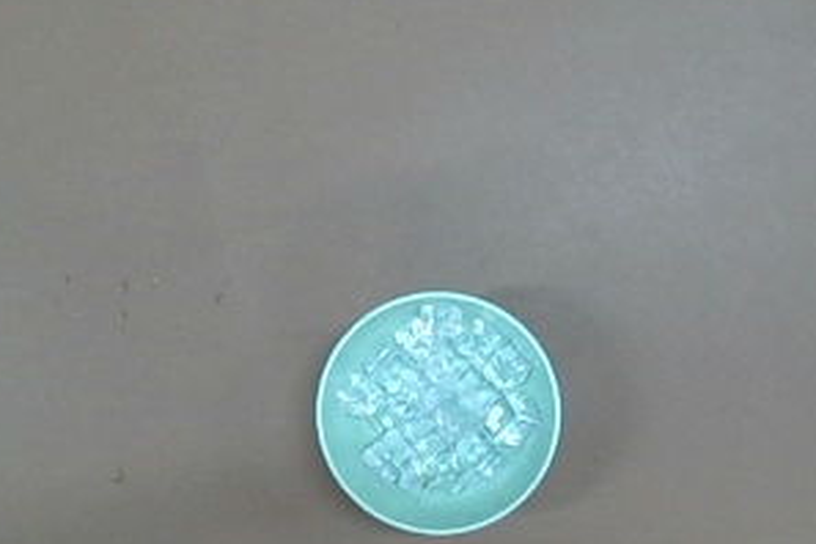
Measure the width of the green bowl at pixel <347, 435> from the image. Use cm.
approx. 13.5cm
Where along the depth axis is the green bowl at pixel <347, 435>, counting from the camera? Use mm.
approx. 604mm
